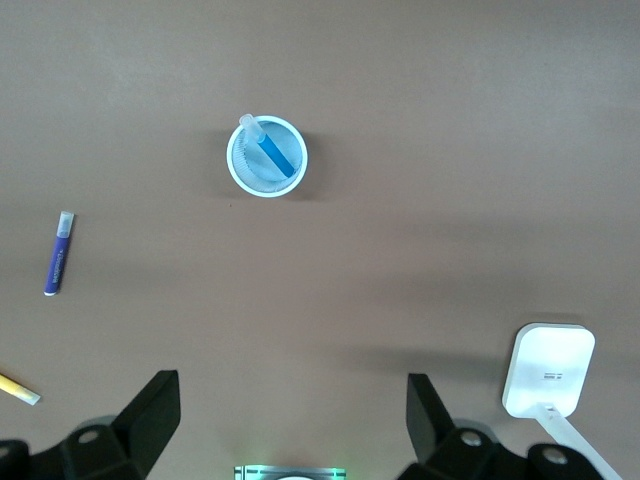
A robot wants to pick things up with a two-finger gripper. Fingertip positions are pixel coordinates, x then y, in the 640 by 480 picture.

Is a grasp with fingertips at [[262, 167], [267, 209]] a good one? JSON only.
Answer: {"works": true}

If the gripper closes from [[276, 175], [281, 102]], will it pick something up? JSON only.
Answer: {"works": true}

